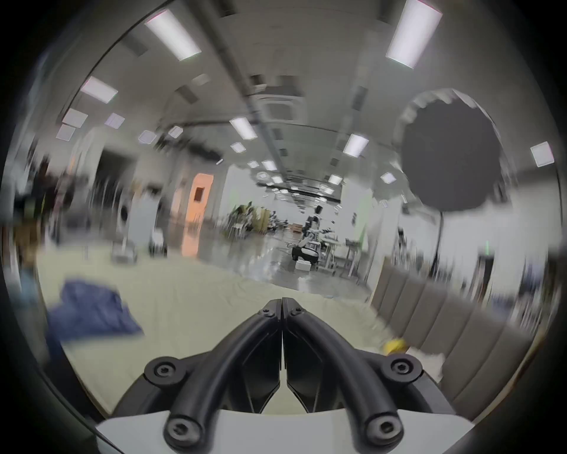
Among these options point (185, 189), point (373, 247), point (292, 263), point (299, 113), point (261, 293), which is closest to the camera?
point (261, 293)

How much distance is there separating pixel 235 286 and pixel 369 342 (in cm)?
82.3

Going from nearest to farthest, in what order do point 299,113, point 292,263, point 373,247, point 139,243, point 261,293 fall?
point 261,293, point 139,243, point 299,113, point 373,247, point 292,263

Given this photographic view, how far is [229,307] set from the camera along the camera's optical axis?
28.83 inches

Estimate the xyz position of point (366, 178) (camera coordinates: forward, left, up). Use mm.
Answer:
(5789, -3162, 1882)

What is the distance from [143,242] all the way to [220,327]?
2.726 metres

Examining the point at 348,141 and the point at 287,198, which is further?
the point at 287,198

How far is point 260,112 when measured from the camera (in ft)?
10.398

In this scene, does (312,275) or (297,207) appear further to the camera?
(297,207)

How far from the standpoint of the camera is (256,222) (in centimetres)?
627.8

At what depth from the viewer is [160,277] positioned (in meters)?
0.779

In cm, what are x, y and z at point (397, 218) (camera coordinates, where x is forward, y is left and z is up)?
(240.0, -189.5, 15.3)

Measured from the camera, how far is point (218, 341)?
47.9 centimetres

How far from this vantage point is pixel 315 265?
4.066 metres

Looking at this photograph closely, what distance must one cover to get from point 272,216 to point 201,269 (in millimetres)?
5240

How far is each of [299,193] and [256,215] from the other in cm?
179.4

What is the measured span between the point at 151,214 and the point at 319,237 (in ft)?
12.543

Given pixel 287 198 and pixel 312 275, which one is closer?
pixel 312 275

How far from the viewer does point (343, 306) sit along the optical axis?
3.282ft

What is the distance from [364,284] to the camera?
327.1 cm

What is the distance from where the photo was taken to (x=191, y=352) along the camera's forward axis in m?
0.379

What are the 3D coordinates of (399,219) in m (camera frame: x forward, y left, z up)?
(2.348, -1.907, 0.131)

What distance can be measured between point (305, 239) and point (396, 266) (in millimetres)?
3484
